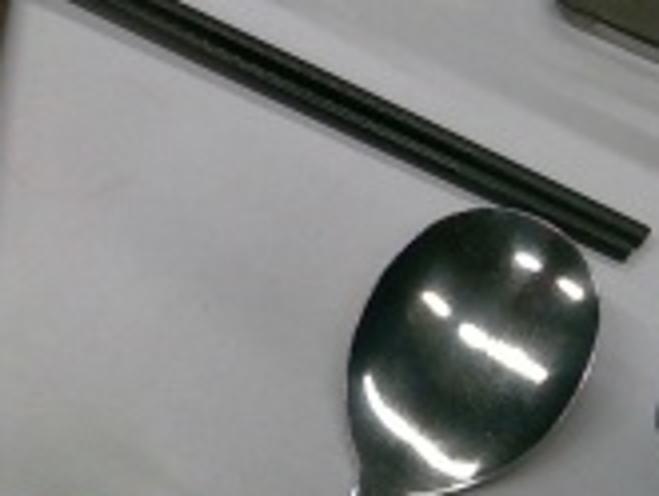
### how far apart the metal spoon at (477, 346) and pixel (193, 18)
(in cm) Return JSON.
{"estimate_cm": 10.9}

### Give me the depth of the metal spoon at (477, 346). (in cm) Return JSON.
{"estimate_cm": 15.0}

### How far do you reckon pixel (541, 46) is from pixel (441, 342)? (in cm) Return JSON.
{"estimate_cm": 9.4}

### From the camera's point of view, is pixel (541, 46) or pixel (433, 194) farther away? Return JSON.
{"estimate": "pixel (541, 46)"}

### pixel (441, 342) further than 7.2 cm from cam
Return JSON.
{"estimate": true}

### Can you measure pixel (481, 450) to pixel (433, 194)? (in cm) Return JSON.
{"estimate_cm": 5.8}

